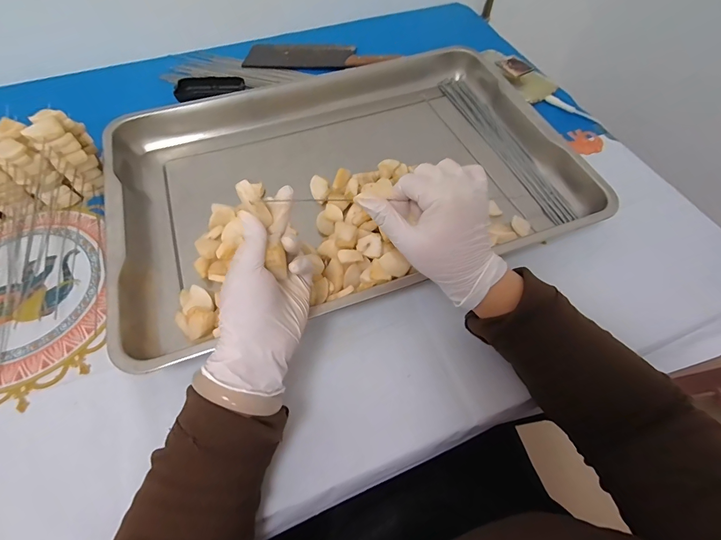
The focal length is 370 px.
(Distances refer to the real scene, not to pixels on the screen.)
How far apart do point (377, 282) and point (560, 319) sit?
18.0 centimetres

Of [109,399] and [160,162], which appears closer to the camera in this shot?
[109,399]

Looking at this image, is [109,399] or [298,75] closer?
[109,399]

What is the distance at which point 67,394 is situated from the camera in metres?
0.372

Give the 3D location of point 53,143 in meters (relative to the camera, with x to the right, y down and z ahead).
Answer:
(-0.366, -0.151, 0.438)

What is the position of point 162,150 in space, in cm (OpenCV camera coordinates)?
(-29.8, -17.9, 55.1)

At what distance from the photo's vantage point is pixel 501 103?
56.9cm

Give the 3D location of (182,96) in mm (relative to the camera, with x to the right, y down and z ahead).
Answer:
(-295, -288, 607)

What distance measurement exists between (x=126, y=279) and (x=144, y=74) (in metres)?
0.493

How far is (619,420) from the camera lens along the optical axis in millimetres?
309

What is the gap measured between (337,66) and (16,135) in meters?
0.481

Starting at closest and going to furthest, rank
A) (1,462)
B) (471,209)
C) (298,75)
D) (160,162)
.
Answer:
(471,209)
(1,462)
(160,162)
(298,75)

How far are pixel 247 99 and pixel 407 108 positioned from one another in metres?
0.257

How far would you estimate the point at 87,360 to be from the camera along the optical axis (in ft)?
1.282

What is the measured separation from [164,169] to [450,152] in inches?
16.73

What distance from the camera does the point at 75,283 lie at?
439mm

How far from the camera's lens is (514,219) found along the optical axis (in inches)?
19.13

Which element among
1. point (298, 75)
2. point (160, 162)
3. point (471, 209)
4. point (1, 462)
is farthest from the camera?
point (298, 75)

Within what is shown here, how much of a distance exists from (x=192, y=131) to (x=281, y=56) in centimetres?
25.8

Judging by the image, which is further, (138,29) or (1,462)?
(138,29)

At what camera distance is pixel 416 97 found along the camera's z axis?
0.624m

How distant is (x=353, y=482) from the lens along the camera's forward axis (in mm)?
341

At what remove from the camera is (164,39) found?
0.776 m
